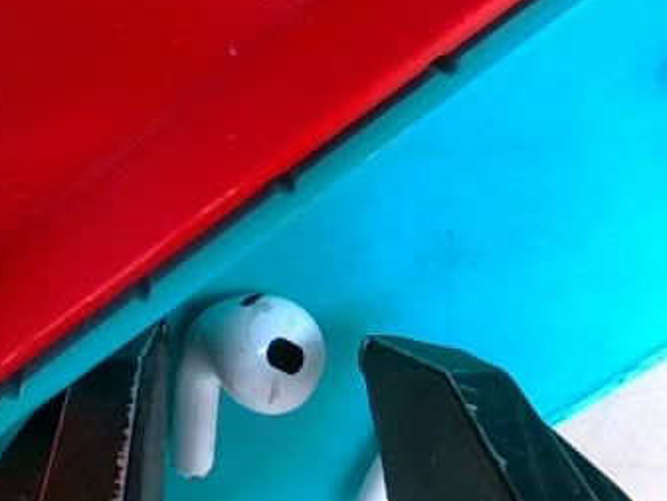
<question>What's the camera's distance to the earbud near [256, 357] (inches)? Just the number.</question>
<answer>3.8</answer>
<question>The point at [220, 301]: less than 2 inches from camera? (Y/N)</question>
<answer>N</answer>
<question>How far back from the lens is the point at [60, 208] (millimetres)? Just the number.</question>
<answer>89</answer>
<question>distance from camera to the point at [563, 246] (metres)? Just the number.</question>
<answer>0.113</answer>
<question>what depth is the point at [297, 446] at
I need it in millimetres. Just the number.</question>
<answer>113</answer>
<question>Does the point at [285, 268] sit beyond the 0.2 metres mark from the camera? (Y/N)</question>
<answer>N</answer>
